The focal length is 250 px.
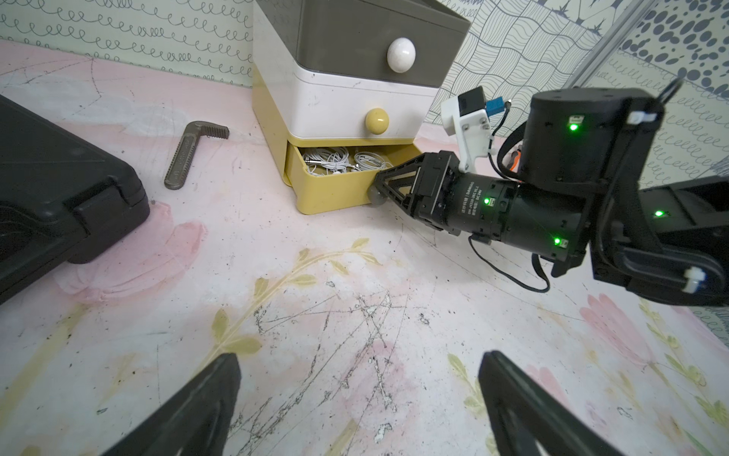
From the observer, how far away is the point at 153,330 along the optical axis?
0.670 ft

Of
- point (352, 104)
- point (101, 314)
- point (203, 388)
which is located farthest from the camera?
point (352, 104)

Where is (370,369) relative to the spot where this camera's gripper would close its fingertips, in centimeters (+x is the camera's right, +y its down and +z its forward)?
(1.0, 7.7, 14.2)

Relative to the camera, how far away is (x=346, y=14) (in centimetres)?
21.2

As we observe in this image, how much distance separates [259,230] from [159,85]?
0.306m

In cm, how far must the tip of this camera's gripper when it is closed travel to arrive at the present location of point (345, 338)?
16.2

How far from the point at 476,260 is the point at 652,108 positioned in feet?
0.818

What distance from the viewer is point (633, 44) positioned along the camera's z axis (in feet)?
1.981

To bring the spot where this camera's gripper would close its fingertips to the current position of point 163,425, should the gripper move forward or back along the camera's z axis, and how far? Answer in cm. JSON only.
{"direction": "back", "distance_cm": 3.3}

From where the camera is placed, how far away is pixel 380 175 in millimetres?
322

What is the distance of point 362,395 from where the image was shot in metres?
0.221

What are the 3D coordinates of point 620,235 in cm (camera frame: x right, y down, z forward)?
(18.5, 0.9, 18.1)

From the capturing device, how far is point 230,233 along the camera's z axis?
0.279m

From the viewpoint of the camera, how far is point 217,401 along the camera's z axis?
8.2 centimetres

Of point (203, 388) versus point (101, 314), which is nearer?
point (203, 388)

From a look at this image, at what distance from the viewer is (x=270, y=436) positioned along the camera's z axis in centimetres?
18.7

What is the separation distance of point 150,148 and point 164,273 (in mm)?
173

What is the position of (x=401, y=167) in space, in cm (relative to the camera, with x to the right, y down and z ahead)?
(4.9, -6.0, 30.2)

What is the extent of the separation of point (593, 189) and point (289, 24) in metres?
0.292

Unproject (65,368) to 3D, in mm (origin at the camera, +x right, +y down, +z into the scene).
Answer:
(-203, 94, 176)

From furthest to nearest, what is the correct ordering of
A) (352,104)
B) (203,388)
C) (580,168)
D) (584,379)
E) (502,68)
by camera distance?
(502,68) → (584,379) → (352,104) → (580,168) → (203,388)

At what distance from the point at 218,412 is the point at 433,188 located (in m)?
0.223

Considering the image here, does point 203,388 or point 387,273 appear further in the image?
point 387,273

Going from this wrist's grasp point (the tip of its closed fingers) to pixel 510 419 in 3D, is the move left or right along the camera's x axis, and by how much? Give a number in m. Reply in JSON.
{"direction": "right", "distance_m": 0.048}

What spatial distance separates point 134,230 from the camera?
9.65 inches

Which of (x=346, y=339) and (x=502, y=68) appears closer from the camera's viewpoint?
(x=346, y=339)

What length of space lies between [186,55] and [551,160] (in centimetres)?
56.5
